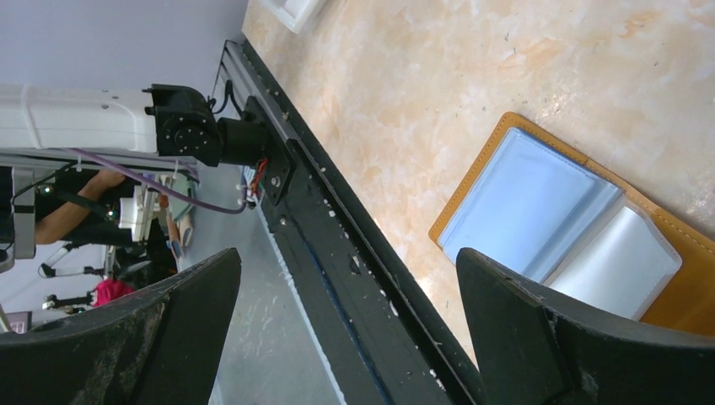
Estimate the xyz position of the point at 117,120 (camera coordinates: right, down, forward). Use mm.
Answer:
(-260, -92, 390)

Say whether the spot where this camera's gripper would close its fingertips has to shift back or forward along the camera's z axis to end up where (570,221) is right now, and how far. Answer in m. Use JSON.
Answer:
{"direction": "forward", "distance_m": 0.042}

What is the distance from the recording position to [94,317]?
77 mm

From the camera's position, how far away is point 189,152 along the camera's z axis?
43.8cm

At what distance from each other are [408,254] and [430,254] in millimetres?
23

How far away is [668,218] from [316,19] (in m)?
0.399

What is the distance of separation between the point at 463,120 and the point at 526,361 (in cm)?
19.8

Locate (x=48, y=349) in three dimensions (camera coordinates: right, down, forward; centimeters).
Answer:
(-4.7, 2.2, 5.5)

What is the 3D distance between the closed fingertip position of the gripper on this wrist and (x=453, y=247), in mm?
123

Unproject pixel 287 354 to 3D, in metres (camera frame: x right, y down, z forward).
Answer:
(-0.086, 0.184, 0.446)

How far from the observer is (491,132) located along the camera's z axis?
9.26 inches

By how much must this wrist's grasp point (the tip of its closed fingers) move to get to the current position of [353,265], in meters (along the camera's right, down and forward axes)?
(0.000, 0.038, 0.205)

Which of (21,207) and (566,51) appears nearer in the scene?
(566,51)

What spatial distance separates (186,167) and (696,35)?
84.4cm

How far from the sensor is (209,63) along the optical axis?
0.713m

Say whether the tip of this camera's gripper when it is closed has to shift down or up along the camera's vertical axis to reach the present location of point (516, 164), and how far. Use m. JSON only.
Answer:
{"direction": "up", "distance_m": 0.044}

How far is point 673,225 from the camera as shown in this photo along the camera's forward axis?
15.5 cm

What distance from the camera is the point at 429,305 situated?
282mm

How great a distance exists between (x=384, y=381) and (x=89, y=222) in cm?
148.2

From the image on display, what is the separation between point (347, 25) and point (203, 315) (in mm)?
346

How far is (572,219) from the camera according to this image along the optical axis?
0.624ft

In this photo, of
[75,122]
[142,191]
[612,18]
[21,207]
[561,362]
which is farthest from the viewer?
[142,191]

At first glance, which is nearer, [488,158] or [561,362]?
[561,362]

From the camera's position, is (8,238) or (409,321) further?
(8,238)

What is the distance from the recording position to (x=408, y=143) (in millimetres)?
301

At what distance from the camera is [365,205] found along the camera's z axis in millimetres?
344

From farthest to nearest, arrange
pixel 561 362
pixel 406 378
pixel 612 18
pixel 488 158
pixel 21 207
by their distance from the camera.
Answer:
pixel 21 207
pixel 406 378
pixel 488 158
pixel 612 18
pixel 561 362
